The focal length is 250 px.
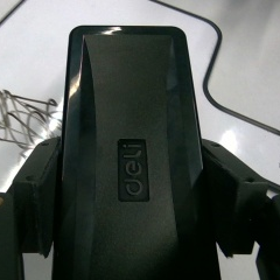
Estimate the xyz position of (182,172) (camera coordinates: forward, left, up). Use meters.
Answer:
(0.077, -0.012, -0.009)

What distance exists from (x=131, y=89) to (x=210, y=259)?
5.5 centimetres

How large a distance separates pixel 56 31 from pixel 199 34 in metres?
0.116

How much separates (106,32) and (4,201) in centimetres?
6.8

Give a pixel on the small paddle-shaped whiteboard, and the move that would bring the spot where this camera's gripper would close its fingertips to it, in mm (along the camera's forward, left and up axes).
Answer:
(247, 145), offset (62, -76, 4)

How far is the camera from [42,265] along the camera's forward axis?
0.114 meters

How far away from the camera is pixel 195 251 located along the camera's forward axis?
0.070 m

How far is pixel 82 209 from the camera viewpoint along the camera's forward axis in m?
0.070

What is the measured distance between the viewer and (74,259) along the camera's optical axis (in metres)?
0.067

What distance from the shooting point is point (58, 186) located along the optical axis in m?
0.077

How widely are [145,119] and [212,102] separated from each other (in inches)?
4.63

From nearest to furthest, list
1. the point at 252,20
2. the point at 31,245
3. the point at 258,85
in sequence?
the point at 31,245, the point at 258,85, the point at 252,20

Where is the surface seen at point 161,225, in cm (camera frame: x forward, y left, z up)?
(7.0, -0.6, -2.3)

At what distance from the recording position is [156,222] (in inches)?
2.78

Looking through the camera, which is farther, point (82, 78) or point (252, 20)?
point (252, 20)

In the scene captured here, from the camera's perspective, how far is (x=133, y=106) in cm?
8.2

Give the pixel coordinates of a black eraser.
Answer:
[128,145]

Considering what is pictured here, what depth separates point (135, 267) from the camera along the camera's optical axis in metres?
0.066

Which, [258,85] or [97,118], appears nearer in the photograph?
[97,118]
